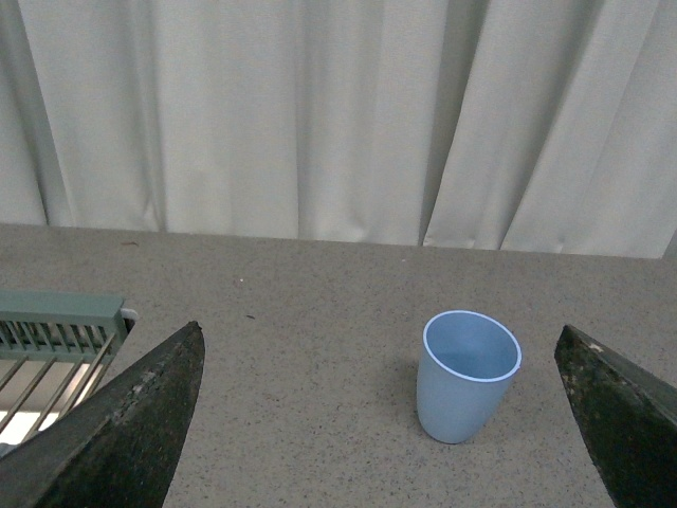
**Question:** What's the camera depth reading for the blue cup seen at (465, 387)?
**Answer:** Around 319 mm

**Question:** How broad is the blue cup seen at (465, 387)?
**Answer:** Around 74 mm

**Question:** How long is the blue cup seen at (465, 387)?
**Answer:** Around 117 mm

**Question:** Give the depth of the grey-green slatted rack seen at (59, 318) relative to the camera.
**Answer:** Around 487 mm

